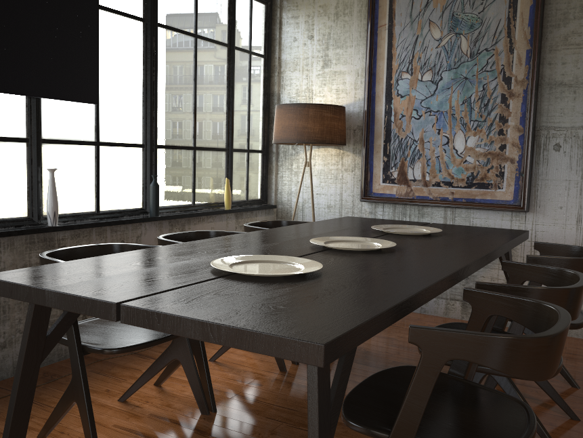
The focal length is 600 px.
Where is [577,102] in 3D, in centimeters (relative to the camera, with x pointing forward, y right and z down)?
(527, 250, -102)

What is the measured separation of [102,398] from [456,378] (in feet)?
7.36

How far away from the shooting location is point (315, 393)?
1.89 metres

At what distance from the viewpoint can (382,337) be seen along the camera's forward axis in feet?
17.1

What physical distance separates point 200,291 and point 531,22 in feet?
14.5

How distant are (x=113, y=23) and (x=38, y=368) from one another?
9.96ft

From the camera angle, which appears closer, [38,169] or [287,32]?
[38,169]

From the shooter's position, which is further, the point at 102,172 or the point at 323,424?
the point at 102,172

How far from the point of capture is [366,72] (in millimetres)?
6094

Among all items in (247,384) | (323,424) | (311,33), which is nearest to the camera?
(323,424)

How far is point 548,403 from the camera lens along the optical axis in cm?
389

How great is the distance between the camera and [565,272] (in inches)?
124

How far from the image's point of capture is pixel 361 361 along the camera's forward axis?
15.0ft

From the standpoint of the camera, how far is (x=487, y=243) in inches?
158

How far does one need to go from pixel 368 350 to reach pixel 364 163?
210cm

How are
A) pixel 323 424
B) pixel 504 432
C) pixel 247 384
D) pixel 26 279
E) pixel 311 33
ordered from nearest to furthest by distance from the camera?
pixel 323 424, pixel 504 432, pixel 26 279, pixel 247 384, pixel 311 33

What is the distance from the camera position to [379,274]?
2.78m

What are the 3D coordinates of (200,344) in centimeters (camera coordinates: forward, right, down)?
(362, -55, 76)

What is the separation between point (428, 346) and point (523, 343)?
11.4 inches

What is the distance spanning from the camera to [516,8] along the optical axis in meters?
5.42

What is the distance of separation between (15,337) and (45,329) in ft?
5.36

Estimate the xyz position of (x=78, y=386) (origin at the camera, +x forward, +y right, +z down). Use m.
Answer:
(2.87, -1.03, 0.81)

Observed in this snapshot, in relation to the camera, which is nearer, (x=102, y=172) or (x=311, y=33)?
(x=102, y=172)
